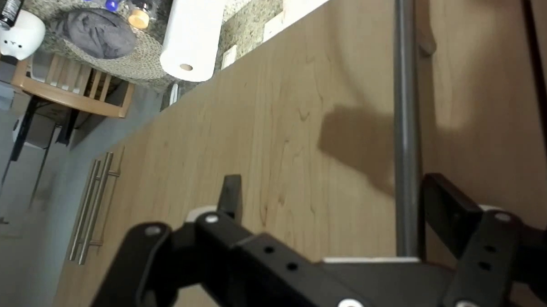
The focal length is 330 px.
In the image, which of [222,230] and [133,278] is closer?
[133,278]

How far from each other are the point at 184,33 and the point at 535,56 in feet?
3.093

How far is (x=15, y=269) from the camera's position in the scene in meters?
3.515

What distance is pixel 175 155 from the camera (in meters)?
0.445

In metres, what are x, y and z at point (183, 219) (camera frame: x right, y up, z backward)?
(-0.101, -0.074, -0.369)

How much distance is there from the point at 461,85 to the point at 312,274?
139 mm

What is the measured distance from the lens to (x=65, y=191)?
10.890 ft

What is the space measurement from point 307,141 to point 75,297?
1.954 feet

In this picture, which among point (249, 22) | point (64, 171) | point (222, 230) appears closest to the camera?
point (222, 230)

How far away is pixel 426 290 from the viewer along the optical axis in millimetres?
86

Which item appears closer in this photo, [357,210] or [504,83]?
[504,83]

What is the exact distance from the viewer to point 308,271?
0.274 feet

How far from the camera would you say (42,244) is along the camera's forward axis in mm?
3560

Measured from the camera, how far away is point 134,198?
0.529 m

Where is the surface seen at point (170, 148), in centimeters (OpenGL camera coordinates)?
(-14.6, 0.7, -46.8)

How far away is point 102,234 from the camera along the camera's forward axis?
59.5 cm

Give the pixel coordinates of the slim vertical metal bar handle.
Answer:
[406, 118]

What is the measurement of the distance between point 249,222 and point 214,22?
90.0 cm
